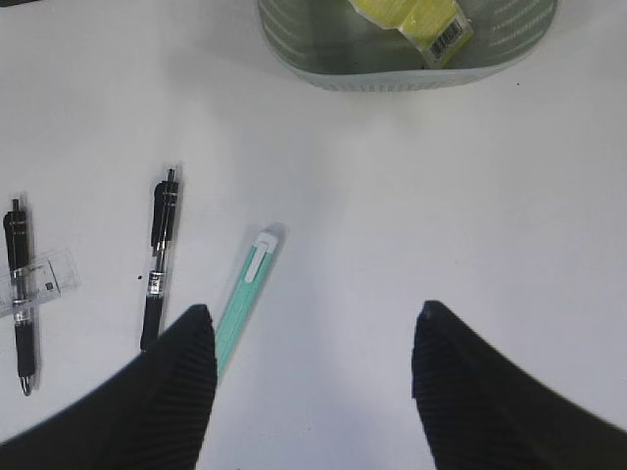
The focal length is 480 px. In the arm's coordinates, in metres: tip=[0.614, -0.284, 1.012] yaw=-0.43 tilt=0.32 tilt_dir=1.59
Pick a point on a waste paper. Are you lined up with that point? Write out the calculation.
Waste paper: at (416, 20)
Spot straight below the gripper: (349, 210)
Error right in the picture ≈ 0.043 m
Error up in the picture ≈ 0.121 m
Picture right, in the arm's axes = (cos(yaw), sin(yaw)) = (cos(-0.43), sin(-0.43)) = (0.909, -0.417)
Picture up, in the arm's axes = (-sin(yaw), cos(yaw)) = (0.417, 0.909)
Move = error right × picture right + error up × picture up = 0.043 × (0.909, -0.417) + 0.121 × (0.417, 0.909) = (0.090, 0.092) m
New position = tip + move = (0.614, -0.284) + (0.090, 0.092) = (0.704, -0.192) m
Distance to move = √(0.090² + 0.092²) = 0.129 m
Lined up (within 0.02 m)? 0.129 ≥ 0.02, so no
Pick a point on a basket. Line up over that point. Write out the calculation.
Basket: at (392, 73)
Spot straight below the gripper: (349, 210)
Error right in the picture ≈ 0.024 m
Error up in the picture ≈ 0.077 m
Picture right, in the arm's axes = (cos(yaw), sin(yaw)) = (cos(-0.43), sin(-0.43)) = (0.909, -0.417)
Picture up, in the arm's axes = (-sin(yaw), cos(yaw)) = (0.417, 0.909)
Move = error right × picture right + error up × picture up = 0.024 × (0.909, -0.417) + 0.077 × (0.417, 0.909) = (0.054, 0.060) m
New position = tip + move = (0.614, -0.284) + (0.054, 0.060) = (0.668, -0.224) m
Distance to move = √(0.054² + 0.060²) = 0.081 m
Lined up to begin with (within 0.02 m)? 0.081 ≥ 0.02, so no
